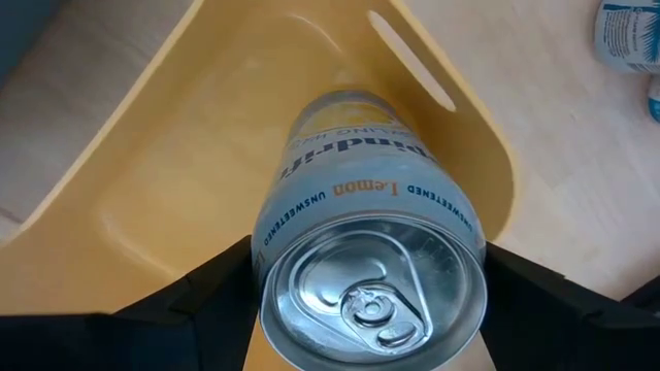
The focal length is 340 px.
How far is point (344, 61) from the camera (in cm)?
17.0
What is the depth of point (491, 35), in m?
0.176
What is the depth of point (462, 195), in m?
0.084
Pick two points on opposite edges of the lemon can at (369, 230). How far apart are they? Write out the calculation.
True size ≈ 5.7 cm
Edges: (254, 230), (482, 230)
Apparent size = 482 − 254 = 228 px
